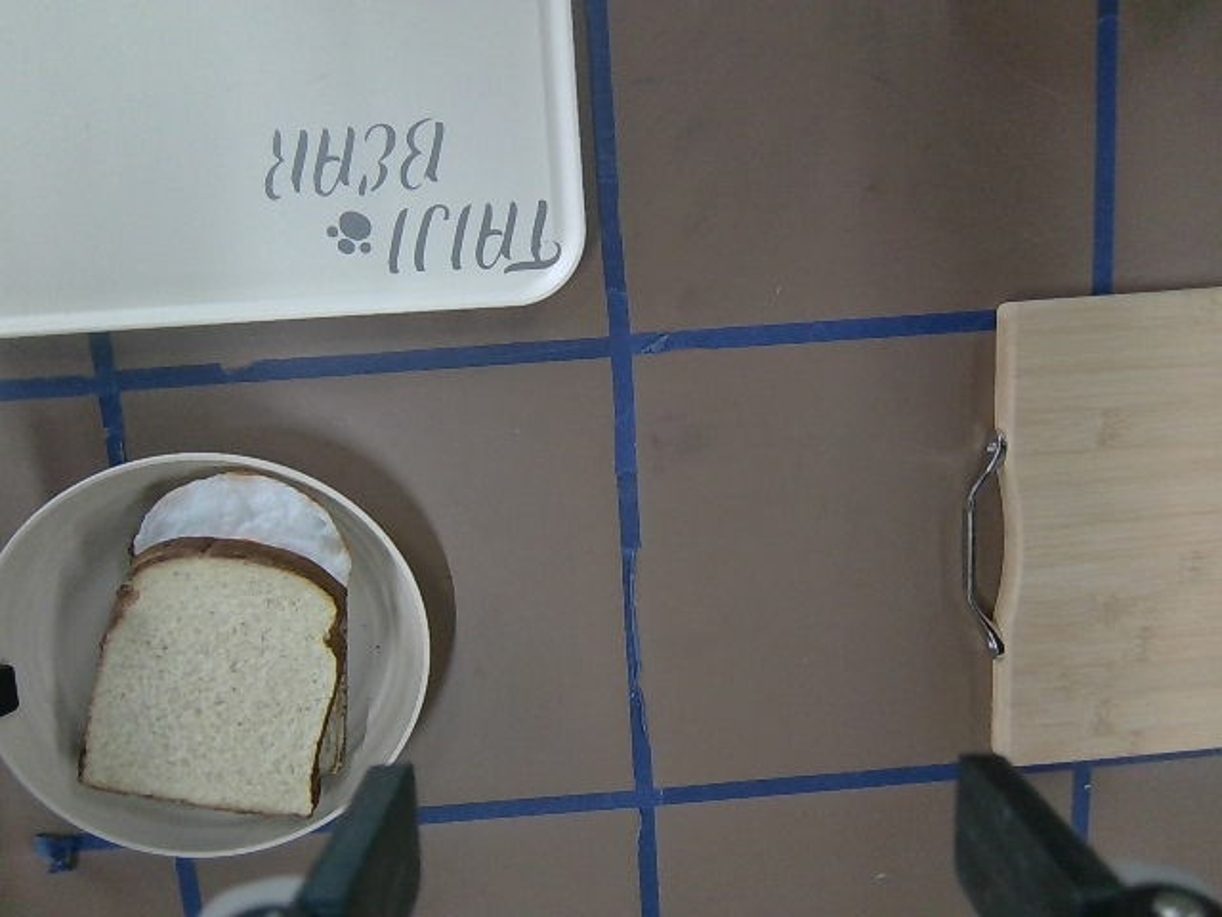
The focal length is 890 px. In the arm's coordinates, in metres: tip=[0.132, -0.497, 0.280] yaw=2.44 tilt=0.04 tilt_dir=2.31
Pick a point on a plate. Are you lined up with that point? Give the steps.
Plate: pixel (65, 558)
Spot straight below the gripper: (617, 509)
Offset right in the picture ≈ -0.272 m
Offset up in the picture ≈ -0.015 m
Picture right, in the arm's axes = (cos(yaw), sin(yaw)) = (cos(2.44), sin(2.44)) = (-0.764, 0.645)
Picture up, in the arm's axes = (-sin(yaw), cos(yaw)) = (-0.645, -0.764)
Move = offset right · picture right + offset up · picture up = -0.272 · (-0.764, 0.645) + (-0.015) · (-0.645, -0.764) = (0.217, -0.164) m
Goal = tip + move = (0.132, -0.497) + (0.217, -0.164) = (0.349, -0.661) m
Length of the move = √(0.217² + (-0.164)²) = 0.272 m
Lined up (within 0.02 m)? 0.272 ≥ 0.02, so no
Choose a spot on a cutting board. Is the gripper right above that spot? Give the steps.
Cutting board: pixel (1110, 381)
Spot straight below the gripper: (617, 509)
Offset right in the picture ≈ 0.239 m
Offset up in the picture ≈ 0.058 m
Picture right, in the arm's axes = (cos(yaw), sin(yaw)) = (cos(2.44), sin(2.44)) = (-0.764, 0.645)
Picture up, in the arm's axes = (-sin(yaw), cos(yaw)) = (-0.645, -0.764)
Move = offset right · picture right + offset up · picture up = 0.239 · (-0.764, 0.645) + 0.058 · (-0.645, -0.764) = (-0.220, 0.110) m
Goal = tip + move = (0.132, -0.497) + (-0.220, 0.110) = (-0.088, -0.387) m
Length of the move = √((-0.220)² + 0.110²) = 0.246 m
Lined up (within 0.02 m)? 0.246 ≥ 0.02, so no
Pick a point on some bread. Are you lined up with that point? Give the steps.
Bread: pixel (222, 648)
Spot straight below the gripper: (617, 509)
Offset right in the picture ≈ -0.181 m
Offset up in the picture ≈ -0.049 m
Picture right, in the arm's axes = (cos(yaw), sin(yaw)) = (cos(2.44), sin(2.44)) = (-0.764, 0.645)
Picture up, in the arm's axes = (-sin(yaw), cos(yaw)) = (-0.645, -0.764)
Move = offset right · picture right + offset up · picture up = -0.181 · (-0.764, 0.645) + (-0.049) · (-0.645, -0.764) = (0.170, -0.079) m
Goal = tip + move = (0.132, -0.497) + (0.170, -0.079) = (0.302, -0.576) m
Length of the move = √(0.170² + (-0.079)²) = 0.187 m
Lined up (within 0.02 m)? 0.187 ≥ 0.02, so no
